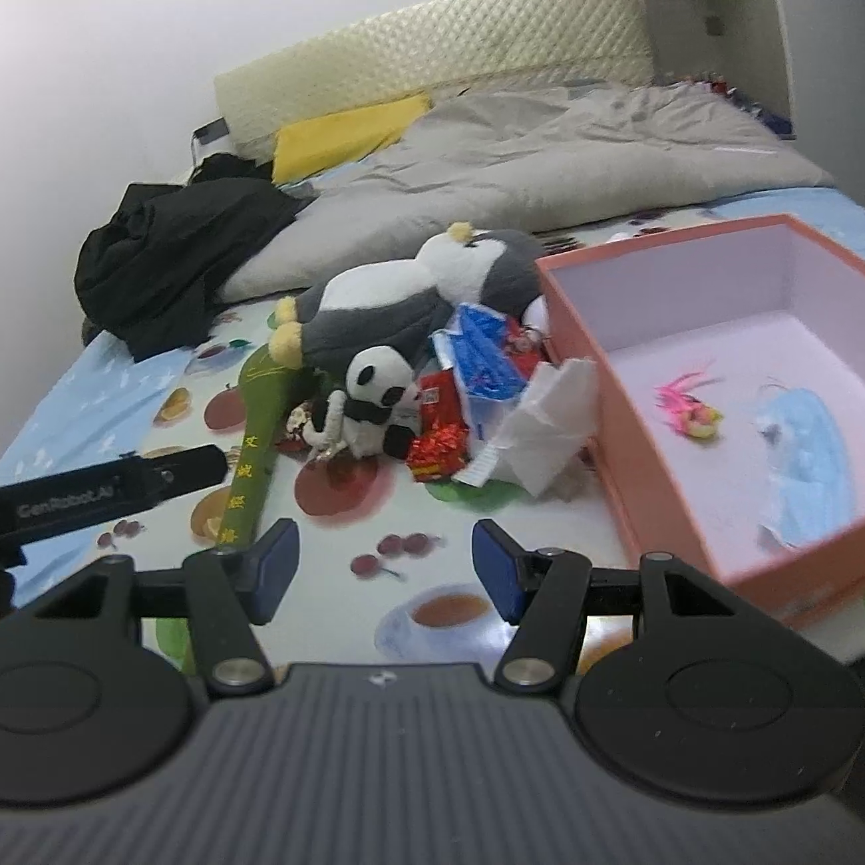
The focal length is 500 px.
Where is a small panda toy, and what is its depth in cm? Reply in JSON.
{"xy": [352, 418], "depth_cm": 44.6}
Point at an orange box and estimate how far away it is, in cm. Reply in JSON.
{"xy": [760, 301], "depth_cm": 42.7}
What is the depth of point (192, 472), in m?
0.203
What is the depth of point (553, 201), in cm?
68.3
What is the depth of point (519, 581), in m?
0.089
